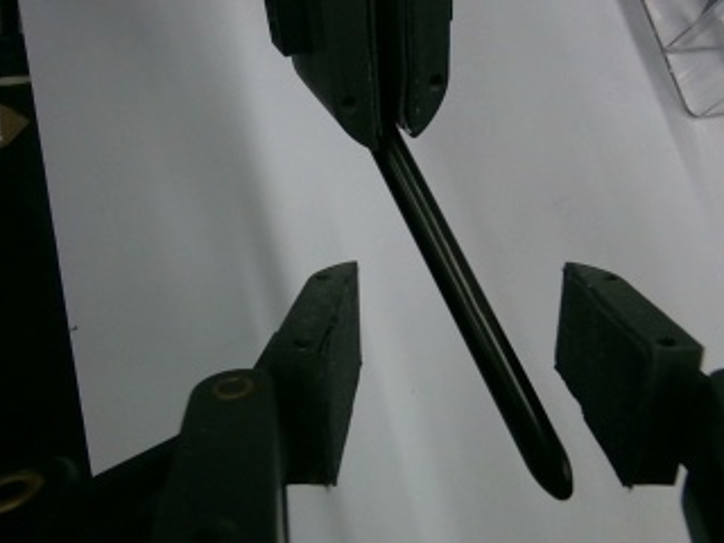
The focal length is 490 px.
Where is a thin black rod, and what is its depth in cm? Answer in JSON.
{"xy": [503, 374], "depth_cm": 8.9}
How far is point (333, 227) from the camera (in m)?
0.201
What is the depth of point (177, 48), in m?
0.200
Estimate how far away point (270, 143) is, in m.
0.202
